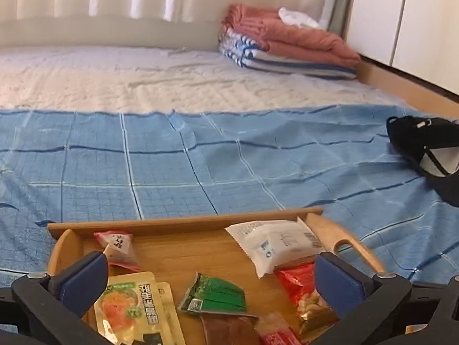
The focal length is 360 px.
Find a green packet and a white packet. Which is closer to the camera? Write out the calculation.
Green packet: at (211, 296), depth: about 32.8 cm
White packet: at (272, 244), depth: about 40.0 cm
Comparison: 32.8 < 40.0
Closer to the camera: green packet
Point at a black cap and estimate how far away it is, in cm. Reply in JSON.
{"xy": [442, 149], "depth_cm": 75.8}
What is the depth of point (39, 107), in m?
0.764
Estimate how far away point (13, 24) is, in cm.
130.6
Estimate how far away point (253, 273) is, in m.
0.389
